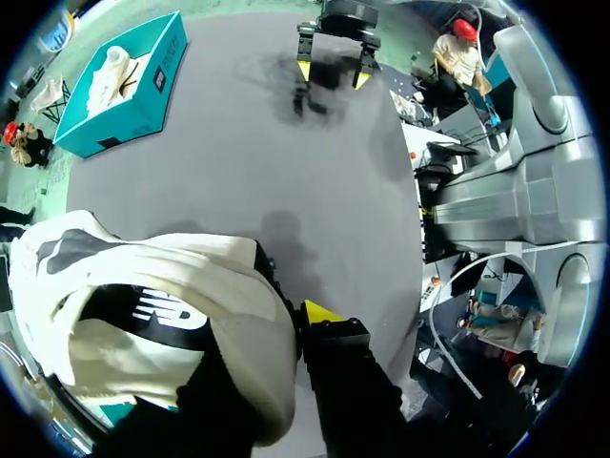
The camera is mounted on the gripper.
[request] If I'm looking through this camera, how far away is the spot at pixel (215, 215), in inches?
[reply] ~14 in
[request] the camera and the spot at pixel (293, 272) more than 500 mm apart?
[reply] no
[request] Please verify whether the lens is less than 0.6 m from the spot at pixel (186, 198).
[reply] yes
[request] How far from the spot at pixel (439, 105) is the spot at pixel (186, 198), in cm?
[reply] ~226 cm
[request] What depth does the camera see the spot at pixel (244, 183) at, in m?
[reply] ~0.38 m
